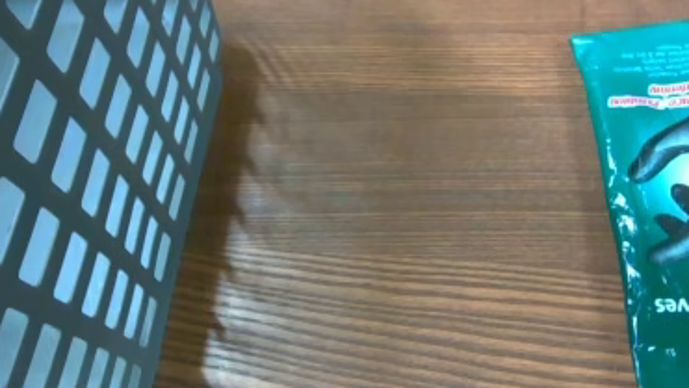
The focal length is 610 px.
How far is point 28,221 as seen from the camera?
20.5 centimetres

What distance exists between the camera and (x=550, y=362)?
1.067 feet

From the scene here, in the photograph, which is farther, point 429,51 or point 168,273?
point 429,51

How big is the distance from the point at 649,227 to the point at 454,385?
141 millimetres

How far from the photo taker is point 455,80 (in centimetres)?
41.5

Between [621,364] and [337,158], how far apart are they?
0.693 ft

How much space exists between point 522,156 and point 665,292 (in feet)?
0.384

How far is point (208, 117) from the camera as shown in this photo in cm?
39.1

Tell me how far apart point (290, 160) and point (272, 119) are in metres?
0.036

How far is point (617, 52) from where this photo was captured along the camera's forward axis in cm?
38.9

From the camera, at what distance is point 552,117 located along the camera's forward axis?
39.2 cm

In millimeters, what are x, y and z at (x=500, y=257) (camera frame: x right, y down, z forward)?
(93, 38, 356)

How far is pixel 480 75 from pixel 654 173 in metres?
0.130

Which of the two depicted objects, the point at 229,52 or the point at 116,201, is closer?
the point at 116,201

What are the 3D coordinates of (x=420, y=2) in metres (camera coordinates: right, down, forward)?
(0.055, -0.138, 0.449)

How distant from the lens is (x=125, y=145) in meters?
0.272

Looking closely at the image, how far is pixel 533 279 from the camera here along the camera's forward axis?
0.347 m

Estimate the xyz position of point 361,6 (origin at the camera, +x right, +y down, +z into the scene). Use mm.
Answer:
(12, -137, 457)

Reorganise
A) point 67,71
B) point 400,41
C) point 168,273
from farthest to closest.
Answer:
point 400,41 > point 168,273 > point 67,71

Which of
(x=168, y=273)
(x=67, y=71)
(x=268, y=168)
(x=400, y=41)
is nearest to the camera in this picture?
(x=67, y=71)

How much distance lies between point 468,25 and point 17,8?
31.2 centimetres

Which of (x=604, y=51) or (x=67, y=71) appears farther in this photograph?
(x=604, y=51)

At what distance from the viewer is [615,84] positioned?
0.377 m
